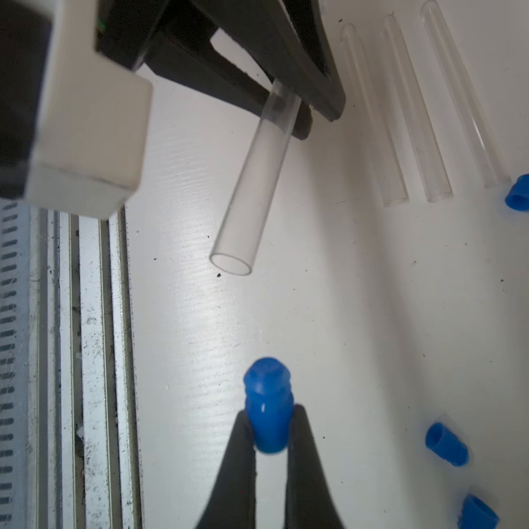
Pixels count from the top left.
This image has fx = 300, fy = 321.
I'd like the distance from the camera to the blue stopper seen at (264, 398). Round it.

The blue stopper seen at (264, 398) sits about 9 centimeters away.

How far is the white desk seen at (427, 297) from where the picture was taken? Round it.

Somewhere near 20 centimeters.

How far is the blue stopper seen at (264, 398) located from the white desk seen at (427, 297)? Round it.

approx 16 centimeters

